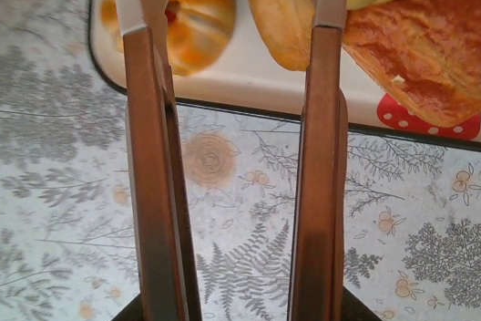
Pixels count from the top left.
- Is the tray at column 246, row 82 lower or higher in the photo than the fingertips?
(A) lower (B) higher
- (B)
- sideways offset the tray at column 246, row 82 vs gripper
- right: 0.006 m
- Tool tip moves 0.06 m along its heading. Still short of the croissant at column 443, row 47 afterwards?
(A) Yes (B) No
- (A)
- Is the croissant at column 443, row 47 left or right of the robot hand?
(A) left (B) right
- (B)
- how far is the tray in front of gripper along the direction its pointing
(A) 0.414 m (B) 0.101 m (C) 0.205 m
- (C)
